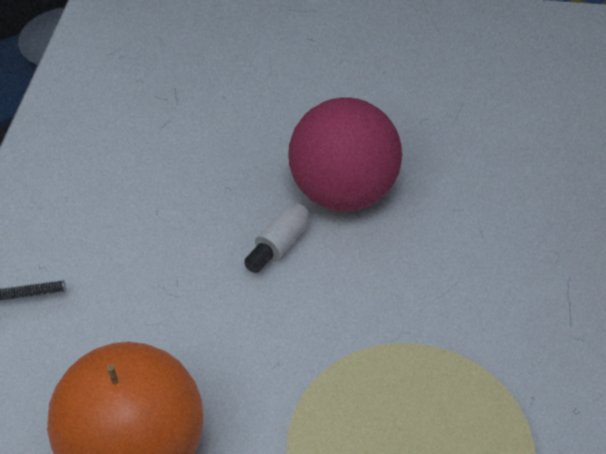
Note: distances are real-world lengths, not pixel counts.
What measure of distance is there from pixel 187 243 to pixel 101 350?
0.366 ft

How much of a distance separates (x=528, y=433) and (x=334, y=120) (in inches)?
6.59

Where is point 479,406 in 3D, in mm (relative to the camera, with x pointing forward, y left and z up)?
(420, -76, -78)

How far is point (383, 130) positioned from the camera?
465mm

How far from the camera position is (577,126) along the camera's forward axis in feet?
1.758

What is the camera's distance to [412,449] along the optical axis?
407 mm

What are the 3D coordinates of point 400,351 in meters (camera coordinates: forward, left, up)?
(0.438, -0.044, -0.056)

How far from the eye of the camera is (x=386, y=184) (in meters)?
0.471

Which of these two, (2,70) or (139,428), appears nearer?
(139,428)

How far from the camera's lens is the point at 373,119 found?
46.4 cm

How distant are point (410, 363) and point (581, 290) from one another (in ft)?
0.312

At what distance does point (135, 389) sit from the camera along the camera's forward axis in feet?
1.205

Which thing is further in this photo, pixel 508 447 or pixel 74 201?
pixel 74 201

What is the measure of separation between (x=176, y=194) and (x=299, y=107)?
3.61 inches

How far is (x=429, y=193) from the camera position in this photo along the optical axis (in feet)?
1.657

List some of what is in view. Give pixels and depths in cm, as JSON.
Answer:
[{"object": "ball", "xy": [345, 154], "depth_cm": 45.6}]

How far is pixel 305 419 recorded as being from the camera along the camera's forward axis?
0.417m

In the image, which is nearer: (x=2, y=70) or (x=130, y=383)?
(x=130, y=383)
